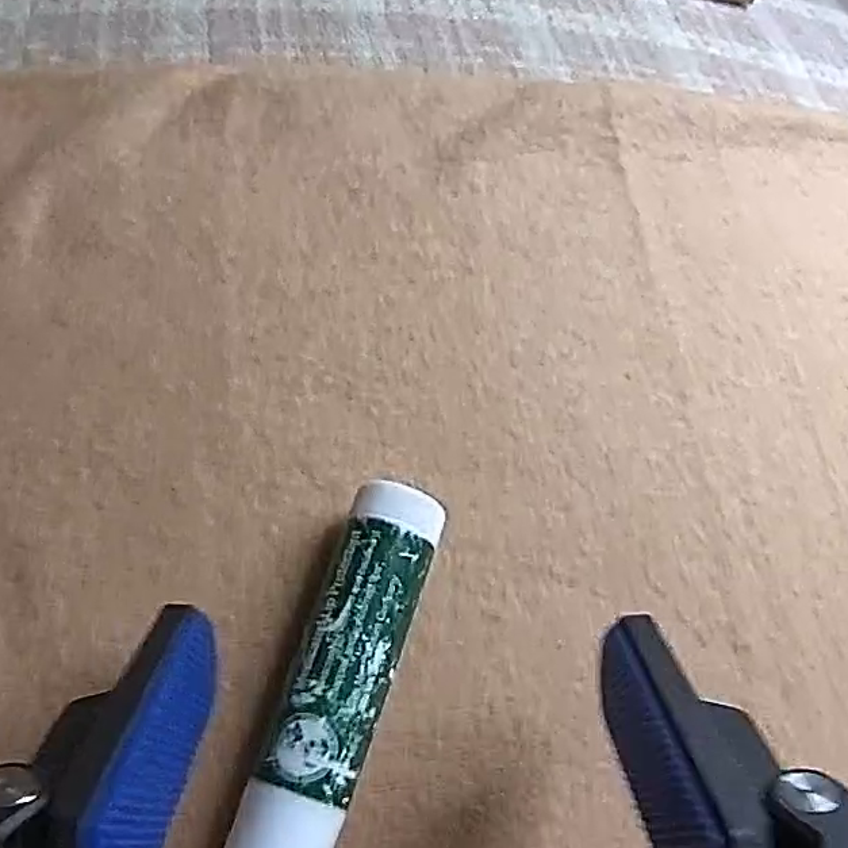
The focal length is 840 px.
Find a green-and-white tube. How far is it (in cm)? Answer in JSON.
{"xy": [286, 828], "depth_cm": 10.9}
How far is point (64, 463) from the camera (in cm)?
14.0
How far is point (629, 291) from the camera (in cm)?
18.2
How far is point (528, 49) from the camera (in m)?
0.216
